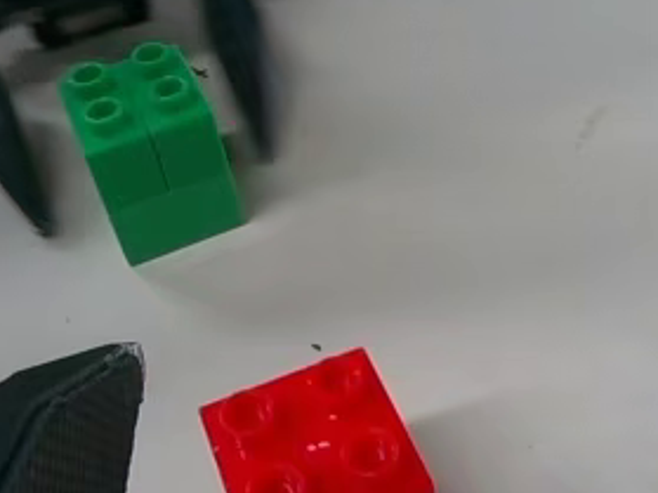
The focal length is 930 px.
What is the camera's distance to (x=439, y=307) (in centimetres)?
20.9

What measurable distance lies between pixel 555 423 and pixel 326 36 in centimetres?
15.1

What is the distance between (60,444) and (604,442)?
12.9 centimetres

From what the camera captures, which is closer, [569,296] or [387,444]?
[387,444]

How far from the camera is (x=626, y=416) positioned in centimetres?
18.2

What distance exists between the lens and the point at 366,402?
0.495 ft

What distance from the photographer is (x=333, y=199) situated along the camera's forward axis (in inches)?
9.40

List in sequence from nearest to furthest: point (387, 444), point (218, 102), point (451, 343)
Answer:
point (387, 444), point (451, 343), point (218, 102)

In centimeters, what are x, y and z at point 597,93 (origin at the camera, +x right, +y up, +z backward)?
(7.4, 4.2, -25.4)

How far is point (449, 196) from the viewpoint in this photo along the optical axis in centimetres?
23.4

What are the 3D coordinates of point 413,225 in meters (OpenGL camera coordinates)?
(0.021, 0.005, -0.228)

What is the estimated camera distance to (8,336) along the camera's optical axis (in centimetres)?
21.8

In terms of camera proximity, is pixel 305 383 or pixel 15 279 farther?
pixel 15 279

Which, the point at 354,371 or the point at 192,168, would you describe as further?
the point at 192,168

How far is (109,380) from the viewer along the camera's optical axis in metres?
0.088

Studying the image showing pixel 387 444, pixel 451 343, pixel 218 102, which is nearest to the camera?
pixel 387 444

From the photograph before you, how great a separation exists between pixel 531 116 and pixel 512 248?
0.049m

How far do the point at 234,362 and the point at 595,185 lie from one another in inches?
3.89

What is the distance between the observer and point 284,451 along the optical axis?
0.479 ft

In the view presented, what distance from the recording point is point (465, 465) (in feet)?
0.589

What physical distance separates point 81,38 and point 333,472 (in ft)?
0.669

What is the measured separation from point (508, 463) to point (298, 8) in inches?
6.92

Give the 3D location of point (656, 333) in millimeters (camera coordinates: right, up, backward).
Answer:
(70, -19, -196)
